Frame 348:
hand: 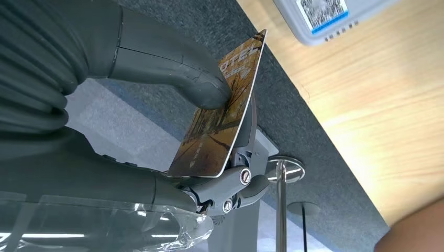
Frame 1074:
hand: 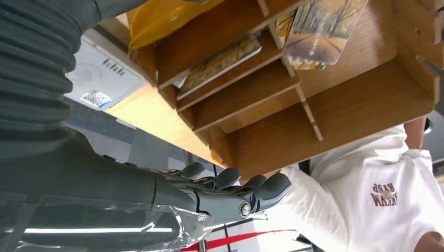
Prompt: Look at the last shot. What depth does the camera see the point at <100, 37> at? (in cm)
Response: 20 cm.

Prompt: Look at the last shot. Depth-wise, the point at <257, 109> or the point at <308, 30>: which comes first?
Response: The point at <308, 30>.

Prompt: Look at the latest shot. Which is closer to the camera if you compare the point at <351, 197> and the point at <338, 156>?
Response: The point at <351, 197>.

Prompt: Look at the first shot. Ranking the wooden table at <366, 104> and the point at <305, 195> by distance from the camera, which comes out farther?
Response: The point at <305, 195>.

